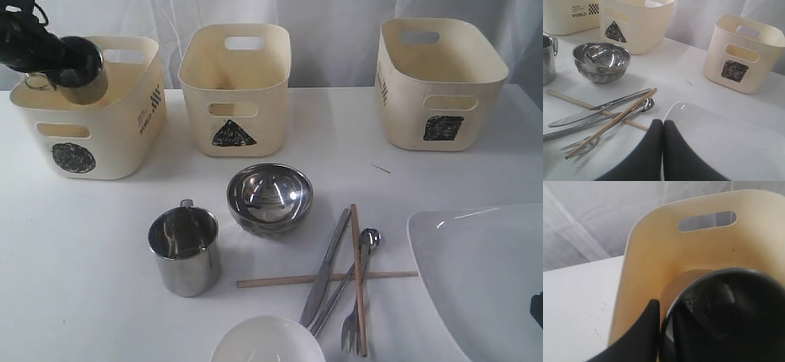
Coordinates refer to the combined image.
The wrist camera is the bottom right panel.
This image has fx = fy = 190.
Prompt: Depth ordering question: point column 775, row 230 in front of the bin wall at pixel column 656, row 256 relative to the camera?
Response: Yes.

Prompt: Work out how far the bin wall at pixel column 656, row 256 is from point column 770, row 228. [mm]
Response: 142 mm.

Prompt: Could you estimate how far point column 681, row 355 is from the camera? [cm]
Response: 6.3 cm.

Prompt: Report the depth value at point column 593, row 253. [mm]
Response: 483 mm.

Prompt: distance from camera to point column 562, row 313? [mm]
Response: 345 mm.

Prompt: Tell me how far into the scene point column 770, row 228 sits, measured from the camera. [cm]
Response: 21.8 cm.

